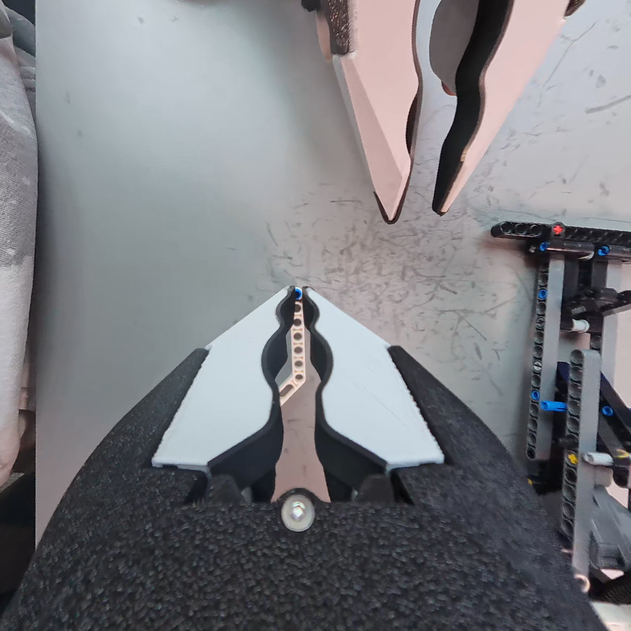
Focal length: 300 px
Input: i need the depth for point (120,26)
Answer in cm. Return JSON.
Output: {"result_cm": 15}
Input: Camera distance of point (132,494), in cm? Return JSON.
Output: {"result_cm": 6}
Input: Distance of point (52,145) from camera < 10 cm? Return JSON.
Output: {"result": false}
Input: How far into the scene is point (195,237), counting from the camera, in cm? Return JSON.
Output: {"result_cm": 17}
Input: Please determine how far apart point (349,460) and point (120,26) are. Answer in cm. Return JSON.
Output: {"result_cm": 23}
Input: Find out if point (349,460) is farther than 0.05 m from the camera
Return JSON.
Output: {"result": true}
